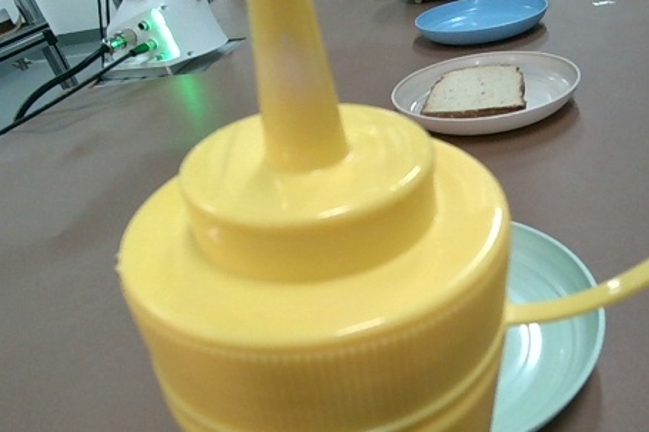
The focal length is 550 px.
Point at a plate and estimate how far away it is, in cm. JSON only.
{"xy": [552, 76], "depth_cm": 60.4}
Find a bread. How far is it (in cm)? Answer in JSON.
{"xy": [477, 90], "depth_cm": 59.5}
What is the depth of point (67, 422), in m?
0.320
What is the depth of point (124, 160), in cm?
63.8
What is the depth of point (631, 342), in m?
0.303
